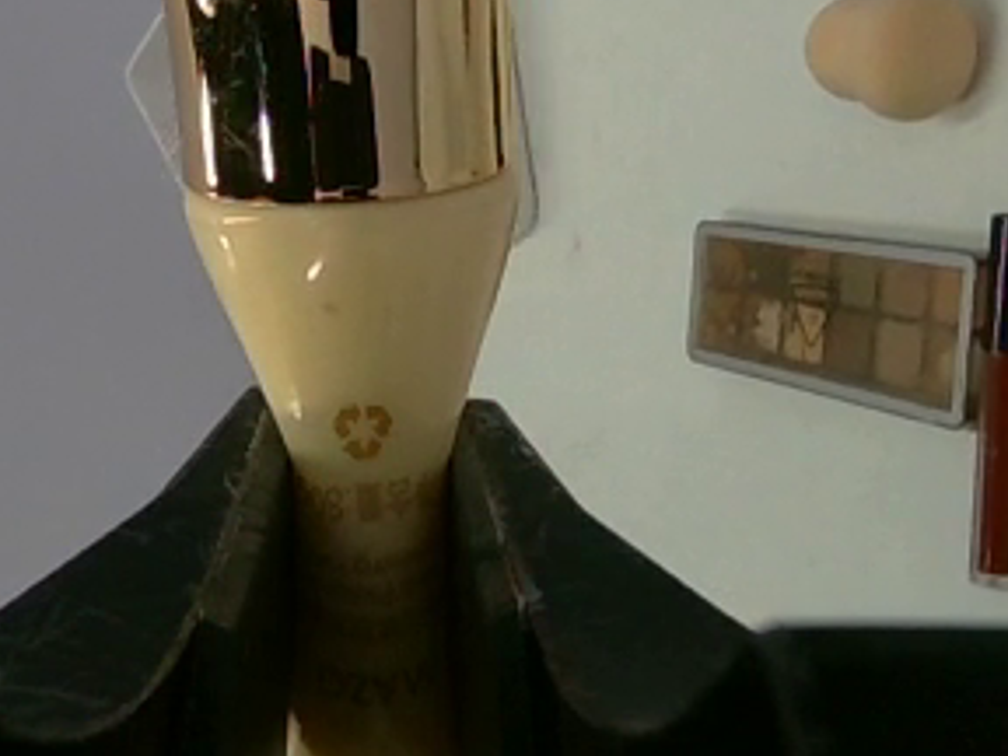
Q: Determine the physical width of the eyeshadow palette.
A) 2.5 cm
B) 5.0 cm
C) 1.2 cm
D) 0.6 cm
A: B) 5.0 cm
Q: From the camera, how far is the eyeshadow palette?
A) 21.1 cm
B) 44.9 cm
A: B) 44.9 cm
